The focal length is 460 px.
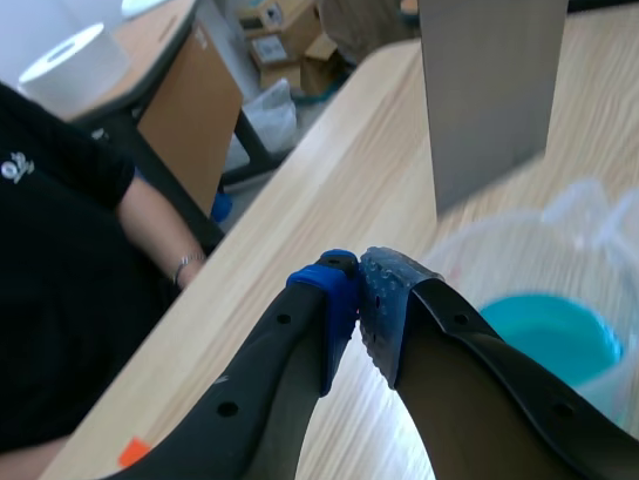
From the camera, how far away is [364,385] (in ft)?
0.923

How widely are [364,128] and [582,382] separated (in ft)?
1.090

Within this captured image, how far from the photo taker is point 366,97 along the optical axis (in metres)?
0.524

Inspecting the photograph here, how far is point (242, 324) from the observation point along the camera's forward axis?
363 millimetres

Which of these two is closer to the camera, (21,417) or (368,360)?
(368,360)

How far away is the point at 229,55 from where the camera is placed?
6.489ft

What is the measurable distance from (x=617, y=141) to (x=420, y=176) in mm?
144

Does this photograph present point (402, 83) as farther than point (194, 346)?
Yes

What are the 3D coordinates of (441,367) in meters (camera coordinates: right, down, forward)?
(0.024, 0.025, 0.089)

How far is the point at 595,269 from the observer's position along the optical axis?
0.203 metres

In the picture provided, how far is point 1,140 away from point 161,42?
708 millimetres

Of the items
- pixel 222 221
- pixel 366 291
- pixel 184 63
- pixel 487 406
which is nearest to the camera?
pixel 487 406

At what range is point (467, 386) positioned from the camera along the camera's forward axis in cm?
8.0

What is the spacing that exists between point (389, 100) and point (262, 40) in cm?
156.8

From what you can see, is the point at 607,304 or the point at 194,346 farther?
the point at 194,346

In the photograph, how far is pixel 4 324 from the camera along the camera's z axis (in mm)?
473

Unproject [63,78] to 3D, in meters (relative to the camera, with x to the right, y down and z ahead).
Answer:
(-0.544, -0.345, 0.981)

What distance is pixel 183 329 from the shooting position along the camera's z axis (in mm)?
389

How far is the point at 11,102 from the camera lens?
22.77 inches

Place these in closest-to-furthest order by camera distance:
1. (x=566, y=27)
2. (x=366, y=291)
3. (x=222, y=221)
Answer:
(x=366, y=291) → (x=566, y=27) → (x=222, y=221)

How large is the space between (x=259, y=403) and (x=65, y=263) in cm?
54.0

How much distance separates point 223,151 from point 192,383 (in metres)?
1.126

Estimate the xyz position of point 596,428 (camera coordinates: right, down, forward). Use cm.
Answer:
(3.8, 2.6, 6.2)
